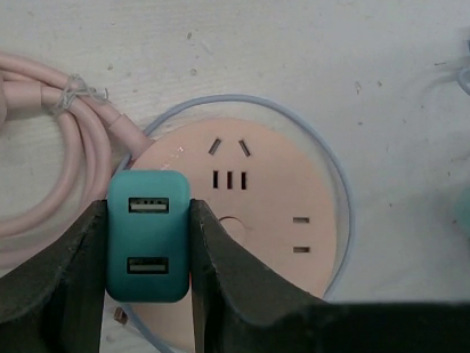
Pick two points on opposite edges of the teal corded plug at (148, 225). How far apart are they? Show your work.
Physical size: about 3.9 cm
Edge pixels: (147, 302), (149, 171)
Size in pixels = sqrt((149 - 147)^2 + (302 - 171)^2) = 131 px
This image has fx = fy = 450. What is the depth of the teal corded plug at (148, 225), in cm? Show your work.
Depth = focal length * physical size / size in pixels = 450 * 3.9 / 131 = 13.4 cm
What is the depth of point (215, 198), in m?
0.189
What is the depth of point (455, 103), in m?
0.267
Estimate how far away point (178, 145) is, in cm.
18.9
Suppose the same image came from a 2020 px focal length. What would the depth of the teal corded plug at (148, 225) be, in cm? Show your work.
Depth = focal length * physical size / size in pixels = 2020 * 3.9 / 131 = 60.1 cm
